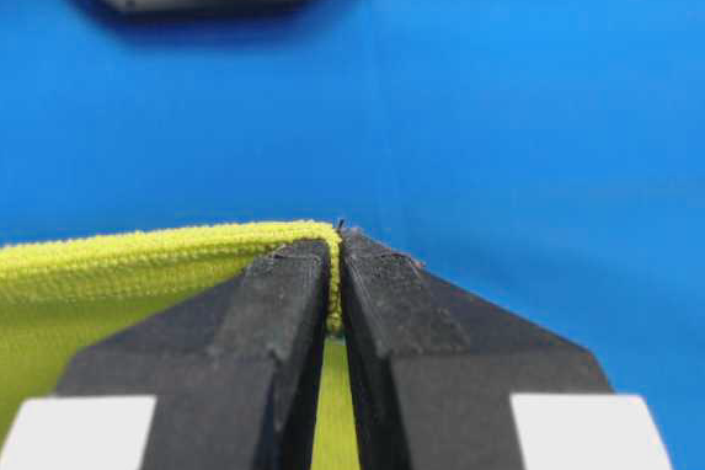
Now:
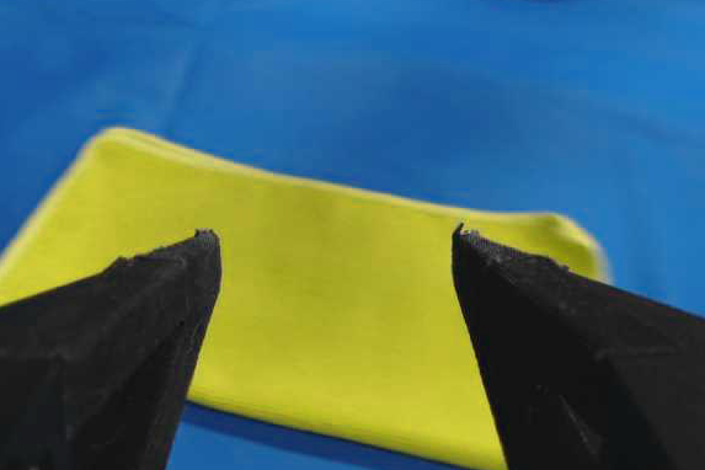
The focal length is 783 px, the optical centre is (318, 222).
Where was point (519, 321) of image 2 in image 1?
on the gripper
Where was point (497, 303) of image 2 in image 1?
on the gripper
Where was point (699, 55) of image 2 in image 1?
[507, 73]
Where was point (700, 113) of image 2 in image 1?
[524, 192]
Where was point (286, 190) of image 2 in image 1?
out of view
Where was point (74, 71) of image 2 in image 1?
out of view
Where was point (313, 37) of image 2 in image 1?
out of view
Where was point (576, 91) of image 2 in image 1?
[318, 204]
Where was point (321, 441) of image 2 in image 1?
out of view
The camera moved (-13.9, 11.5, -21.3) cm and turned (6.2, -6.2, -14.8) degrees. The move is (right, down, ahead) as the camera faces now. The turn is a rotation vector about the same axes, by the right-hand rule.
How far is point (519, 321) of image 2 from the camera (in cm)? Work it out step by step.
Match in image 1: it moves with the camera, so can't triangulate
Depth ≈ 11.4 cm
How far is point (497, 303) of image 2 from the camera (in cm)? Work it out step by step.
Match in image 1: it moves with the camera, so can't triangulate
Depth ≈ 12.5 cm
